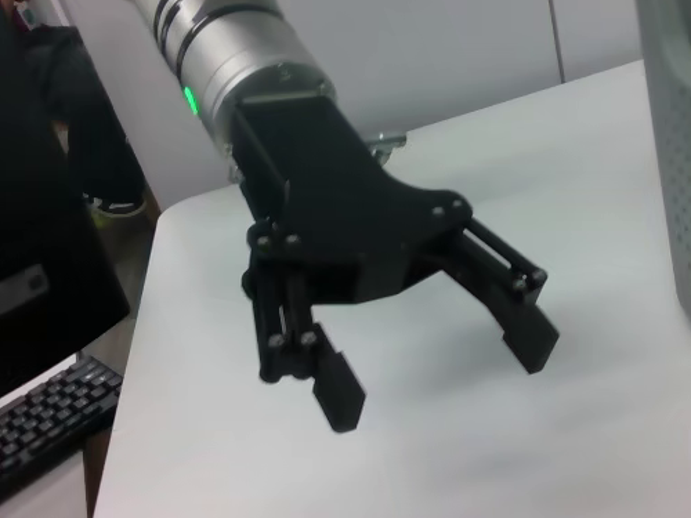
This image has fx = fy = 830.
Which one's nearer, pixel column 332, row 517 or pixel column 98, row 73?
pixel column 332, row 517

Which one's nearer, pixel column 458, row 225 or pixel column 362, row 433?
pixel column 458, row 225

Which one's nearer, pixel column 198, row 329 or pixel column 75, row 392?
pixel column 198, row 329

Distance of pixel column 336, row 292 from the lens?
319 millimeters

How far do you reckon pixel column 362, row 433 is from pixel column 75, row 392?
515 millimeters

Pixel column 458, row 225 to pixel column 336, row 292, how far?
55 millimeters

